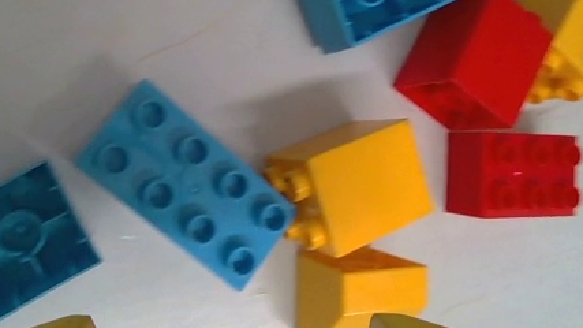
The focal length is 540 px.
Question: Working rightmost-first in the camera view, which should be grasped before the other, the red studded plastic brick at pixel (503,174) or the yellow brick at pixel (354,181)?
Answer: the red studded plastic brick

Question: In a left-right flipped copy of this picture, which side would the red studded plastic brick at pixel (503,174) be on relative to the yellow brick at pixel (354,181), left or right?
Answer: left

